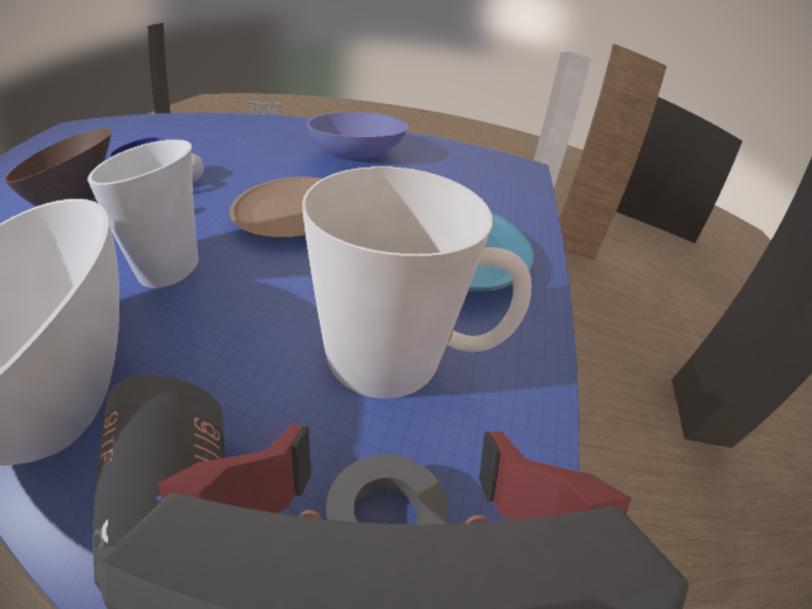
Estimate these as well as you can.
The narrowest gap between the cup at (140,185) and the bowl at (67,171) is 0.16 m.
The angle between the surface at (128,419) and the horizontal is 5°.
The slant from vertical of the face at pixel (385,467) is 90°.
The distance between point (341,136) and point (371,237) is 0.28 m.
